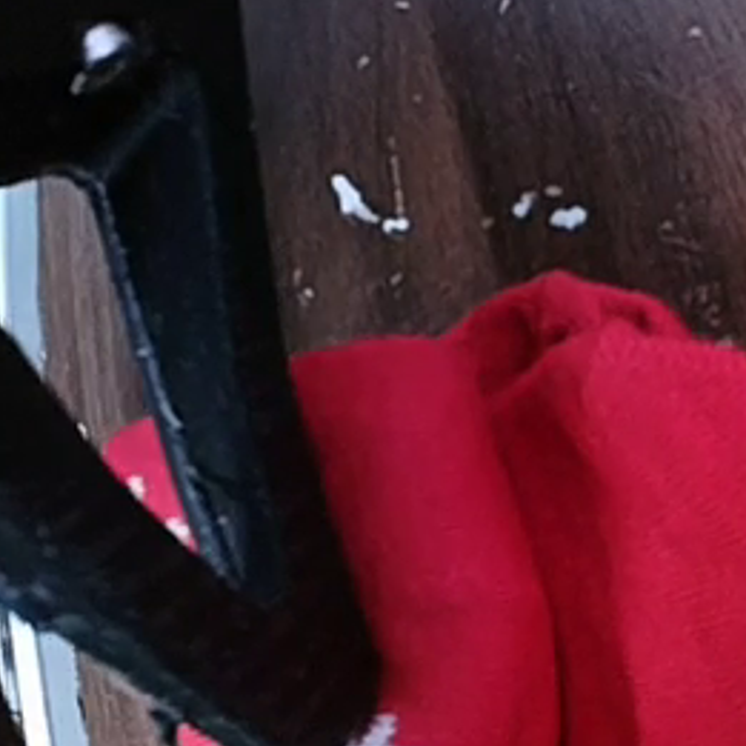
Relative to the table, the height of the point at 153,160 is 1.8 in.
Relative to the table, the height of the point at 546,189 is 0.0 in.
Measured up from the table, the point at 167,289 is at 1.8 in.
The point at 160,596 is 2.0 in above the table.
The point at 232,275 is 1.7 in above the table.
